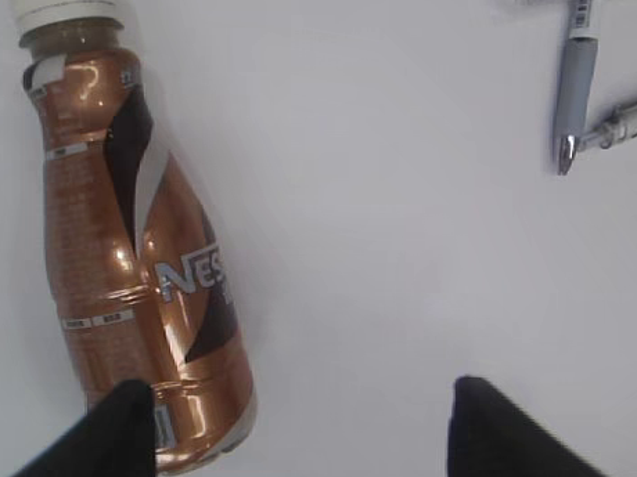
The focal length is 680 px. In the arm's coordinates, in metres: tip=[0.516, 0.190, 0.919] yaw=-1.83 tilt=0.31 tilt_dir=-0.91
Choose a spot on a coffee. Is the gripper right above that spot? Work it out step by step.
Coffee: at (132, 235)
Going straight down, the gripper lands at: (236, 299)
Gap right in the image ≈ -0.033 m
Gap up in the image ≈ 0.023 m
Image right, in the arm's axes = (cos(yaw), sin(yaw)) = (cos(-1.83), sin(-1.83)) = (-0.256, -0.967)
Image up, in the arm's axes = (-sin(yaw), cos(yaw)) = (0.967, -0.256)
Move = gap right × image right + gap up × image up = -0.033 × (-0.256, -0.967) + 0.023 × (0.967, -0.256) = (0.031, 0.026) m
Target = tip + move = (0.516, 0.190) + (0.031, 0.026) = (0.547, 0.216) m
Length of the move = √(0.031² + 0.026²) = 0.040 m
Lined up (within 0.02 m)? 0.040 ≥ 0.02, so no
